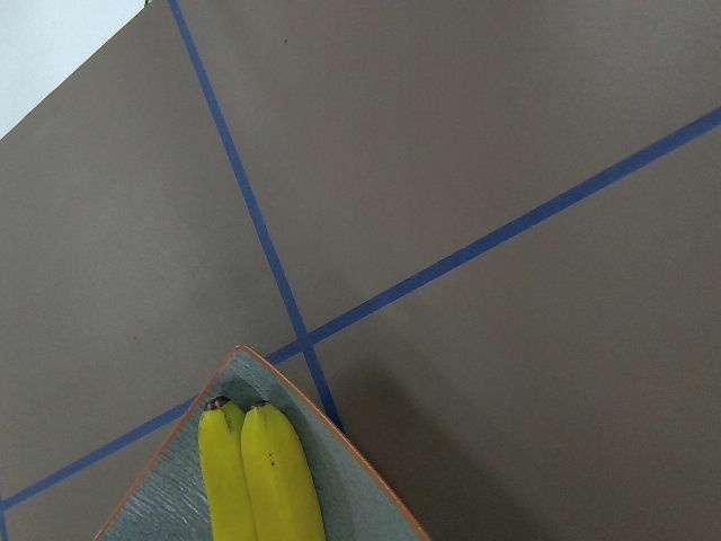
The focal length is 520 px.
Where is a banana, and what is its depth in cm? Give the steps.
Location: (284, 498)
Endpoints: (247, 479), (308, 468)
Apparent span = sqrt((308 - 247)^2 + (479 - 468)^2) = 62 px
Physical span: about 3.9 cm
Depth = focal length * physical span / apparent span = 520 * 3.9 / 62 = 32.7 cm
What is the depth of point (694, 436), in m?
0.303
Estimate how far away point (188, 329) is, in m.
0.468
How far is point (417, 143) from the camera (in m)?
0.398
